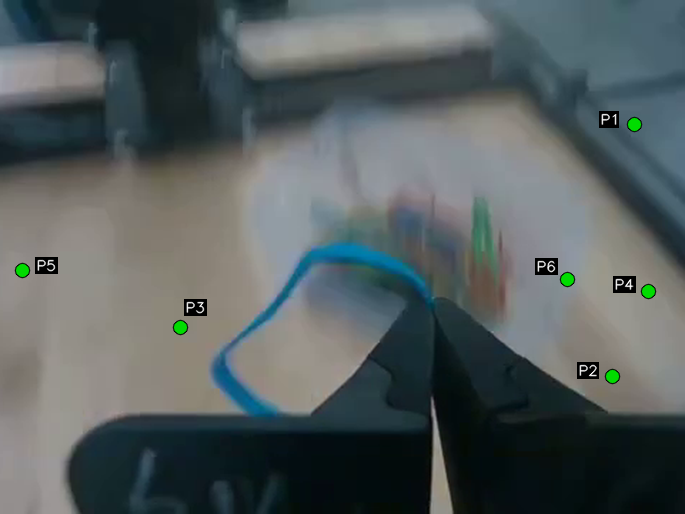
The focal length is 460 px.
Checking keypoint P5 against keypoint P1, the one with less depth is keypoint P5.
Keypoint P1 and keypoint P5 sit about 2.241 metres from each other.
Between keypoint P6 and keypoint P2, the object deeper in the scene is keypoint P6.
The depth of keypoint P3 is 0.322 metres.
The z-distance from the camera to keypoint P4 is 0.351 metres.
